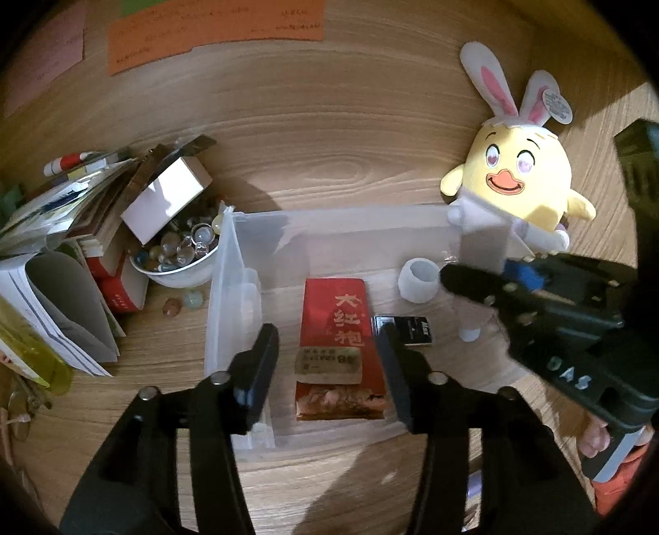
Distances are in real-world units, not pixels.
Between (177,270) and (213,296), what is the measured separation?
0.071m

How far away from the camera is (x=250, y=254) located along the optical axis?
8.00 inches

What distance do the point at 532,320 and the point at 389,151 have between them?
25.7 cm

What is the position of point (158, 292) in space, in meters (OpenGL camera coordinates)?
(-0.174, -0.027, -0.216)

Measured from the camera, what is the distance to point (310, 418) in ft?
0.431

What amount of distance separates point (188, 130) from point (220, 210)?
3.57 inches

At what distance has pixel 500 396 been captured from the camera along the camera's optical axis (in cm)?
6.4

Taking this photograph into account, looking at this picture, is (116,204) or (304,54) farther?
(304,54)

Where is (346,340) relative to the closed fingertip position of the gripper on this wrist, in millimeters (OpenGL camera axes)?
(13, -20, -49)

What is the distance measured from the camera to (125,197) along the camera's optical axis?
0.131m

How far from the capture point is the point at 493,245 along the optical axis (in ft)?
0.404

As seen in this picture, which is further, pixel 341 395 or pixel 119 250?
pixel 119 250

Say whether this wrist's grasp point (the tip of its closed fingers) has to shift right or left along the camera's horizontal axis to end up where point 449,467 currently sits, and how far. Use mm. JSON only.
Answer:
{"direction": "right", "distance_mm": 29}

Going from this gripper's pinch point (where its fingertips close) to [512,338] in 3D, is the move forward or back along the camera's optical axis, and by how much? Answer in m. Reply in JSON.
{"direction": "back", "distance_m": 0.049}

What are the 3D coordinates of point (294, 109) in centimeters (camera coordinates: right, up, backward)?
(-3.4, 15.5, -21.4)

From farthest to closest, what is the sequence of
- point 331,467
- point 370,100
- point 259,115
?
1. point 370,100
2. point 259,115
3. point 331,467

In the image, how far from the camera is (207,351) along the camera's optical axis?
0.337 feet

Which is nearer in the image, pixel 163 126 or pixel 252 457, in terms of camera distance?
pixel 252 457

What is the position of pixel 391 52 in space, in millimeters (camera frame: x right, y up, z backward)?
(65, 224, -189)

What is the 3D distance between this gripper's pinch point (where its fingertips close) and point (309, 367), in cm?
3.0

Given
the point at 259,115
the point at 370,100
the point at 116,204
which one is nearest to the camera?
the point at 116,204

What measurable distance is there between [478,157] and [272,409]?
0.342 meters

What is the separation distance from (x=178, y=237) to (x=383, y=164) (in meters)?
0.241

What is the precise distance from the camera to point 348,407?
13.3 centimetres

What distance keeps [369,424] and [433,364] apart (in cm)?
7.3

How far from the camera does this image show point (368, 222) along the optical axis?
0.675 feet

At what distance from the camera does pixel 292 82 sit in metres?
0.193
